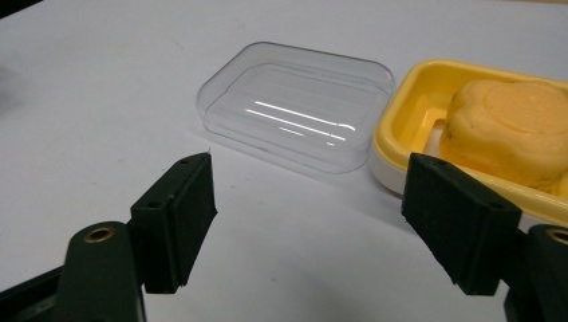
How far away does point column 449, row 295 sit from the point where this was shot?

12.9 centimetres

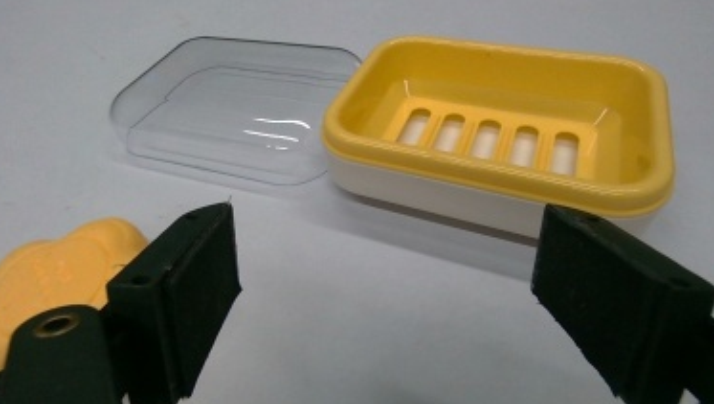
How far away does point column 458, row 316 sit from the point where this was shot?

14.8 centimetres

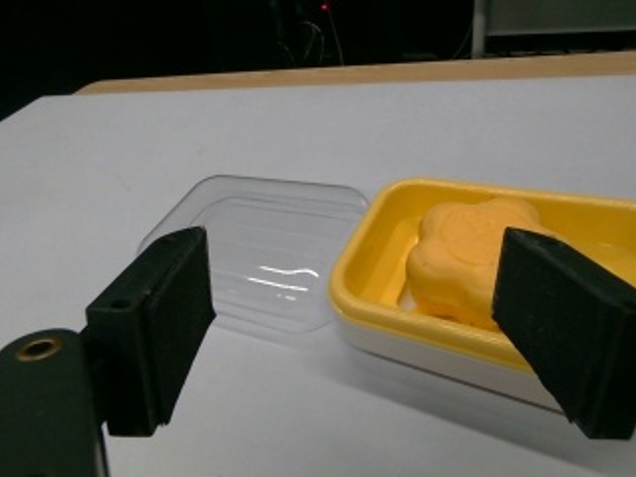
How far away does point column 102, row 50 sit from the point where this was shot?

112.7 centimetres

